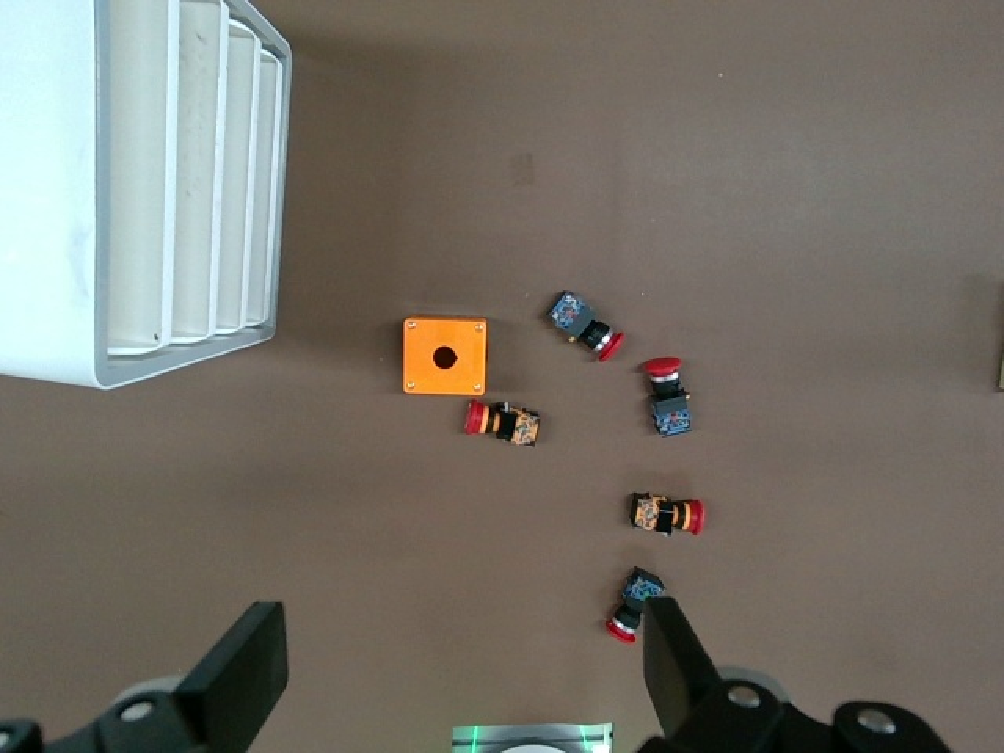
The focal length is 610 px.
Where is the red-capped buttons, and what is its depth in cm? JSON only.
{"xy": [667, 513], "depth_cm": 65.1}
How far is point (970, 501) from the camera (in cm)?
68.2
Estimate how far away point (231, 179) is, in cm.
49.5
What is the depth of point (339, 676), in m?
0.71
